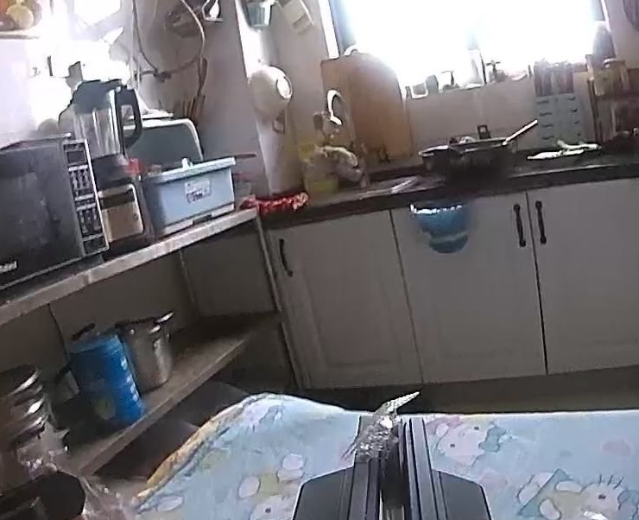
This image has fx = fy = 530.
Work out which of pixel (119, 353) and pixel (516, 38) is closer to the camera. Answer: Pixel (119, 353).
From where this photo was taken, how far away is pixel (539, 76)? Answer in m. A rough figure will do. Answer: 1.8 m.
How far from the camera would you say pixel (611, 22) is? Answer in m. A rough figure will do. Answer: 1.6 m.
